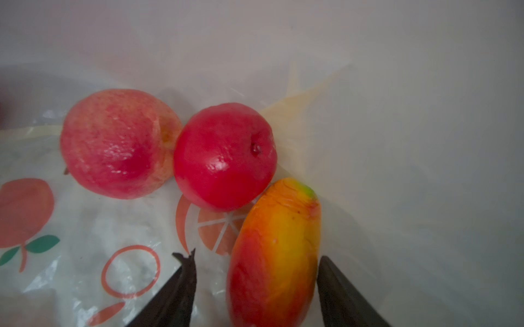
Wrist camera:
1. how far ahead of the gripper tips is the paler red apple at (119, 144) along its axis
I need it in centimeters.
2.4 centimeters
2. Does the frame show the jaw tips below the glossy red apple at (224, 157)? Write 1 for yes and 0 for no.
1
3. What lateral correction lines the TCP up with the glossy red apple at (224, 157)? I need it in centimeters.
left: 1.8 centimeters
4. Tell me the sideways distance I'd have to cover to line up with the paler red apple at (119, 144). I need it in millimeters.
left: 71 millimeters
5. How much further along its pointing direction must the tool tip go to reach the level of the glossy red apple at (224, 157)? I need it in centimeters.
2.3 centimeters
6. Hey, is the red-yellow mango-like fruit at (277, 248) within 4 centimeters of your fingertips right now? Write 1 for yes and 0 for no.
1
